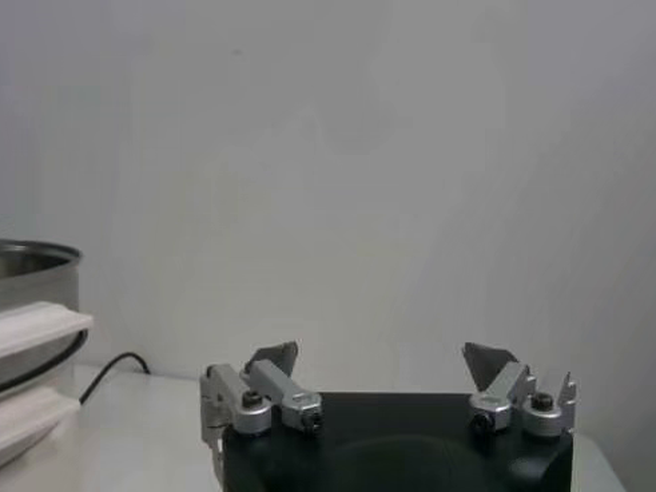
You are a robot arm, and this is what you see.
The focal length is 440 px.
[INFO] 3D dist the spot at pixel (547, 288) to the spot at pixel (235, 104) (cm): 47
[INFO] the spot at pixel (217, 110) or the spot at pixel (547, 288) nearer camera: spot at pixel (547, 288)
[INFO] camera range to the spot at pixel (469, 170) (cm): 52
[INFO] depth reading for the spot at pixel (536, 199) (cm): 51
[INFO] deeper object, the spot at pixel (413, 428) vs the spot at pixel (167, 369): spot at pixel (167, 369)
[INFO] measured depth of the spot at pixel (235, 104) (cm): 60
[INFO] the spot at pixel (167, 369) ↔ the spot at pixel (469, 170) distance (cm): 52
